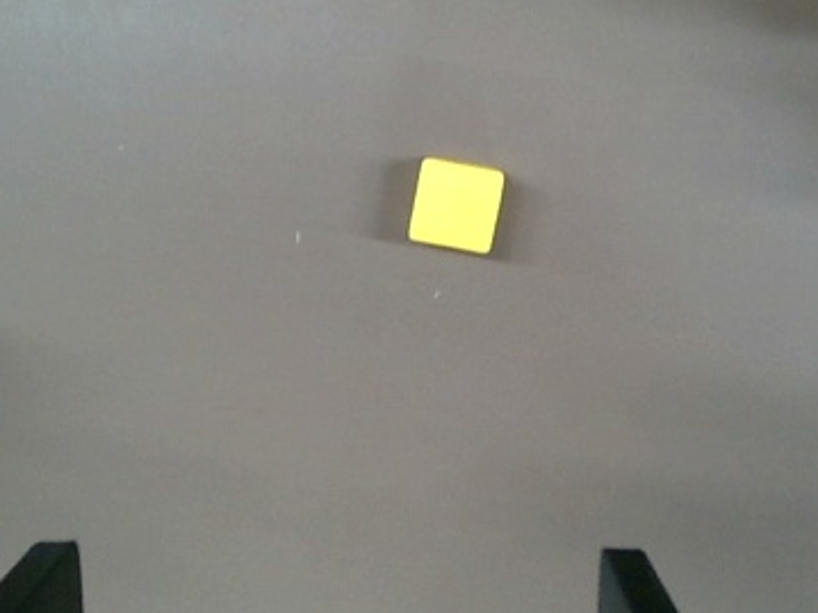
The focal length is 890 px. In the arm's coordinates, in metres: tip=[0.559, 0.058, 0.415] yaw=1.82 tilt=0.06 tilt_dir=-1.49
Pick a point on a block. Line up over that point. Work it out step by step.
Block: pixel (459, 201)
Where the gripper would land: (425, 273)
Gap right in the image ~ 0.022 m
Gap up in the image ~ 0.049 m
Image right, in the arm's axes = (cos(yaw), sin(yaw)) = (cos(1.82), sin(1.82)) = (-0.247, 0.969)
Image up, in the arm's axes = (-sin(yaw), cos(yaw)) = (-0.969, -0.247)
Move = gap right * image right + gap up * image up = 0.022 * (-0.247, 0.969) + 0.049 * (-0.969, -0.247) = (-0.053, 0.009) m
Target = tip + move = (0.559, 0.058) + (-0.053, 0.009) = (0.506, 0.067) m
Distance to move = sqrt((-0.053)**2 + 0.009**2) = 0.054 m
Lined up to begin with (within 0.02 m)? 0.054 >= 0.02, so no
